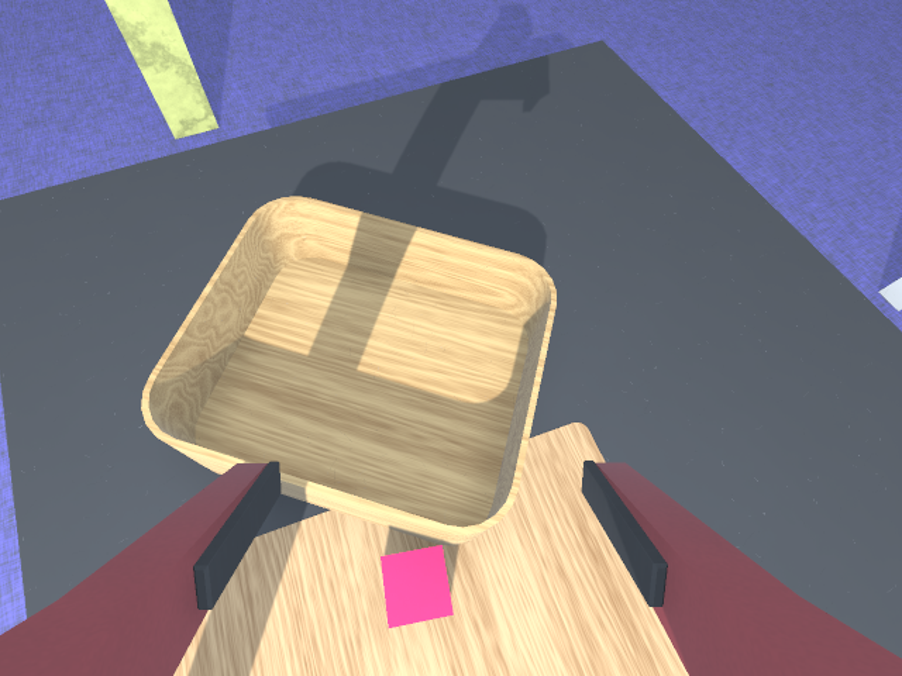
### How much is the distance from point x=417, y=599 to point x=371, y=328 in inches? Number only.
10.5

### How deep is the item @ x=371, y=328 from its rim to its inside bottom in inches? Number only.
3.7

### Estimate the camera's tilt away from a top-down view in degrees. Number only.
28

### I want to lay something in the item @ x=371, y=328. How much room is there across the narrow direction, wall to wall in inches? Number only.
9.9

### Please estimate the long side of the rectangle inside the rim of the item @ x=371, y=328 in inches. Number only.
11.6

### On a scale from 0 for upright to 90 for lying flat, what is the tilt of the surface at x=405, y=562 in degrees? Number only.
90

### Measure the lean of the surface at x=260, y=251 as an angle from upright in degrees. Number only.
0

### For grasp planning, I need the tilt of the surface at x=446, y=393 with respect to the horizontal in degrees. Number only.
0

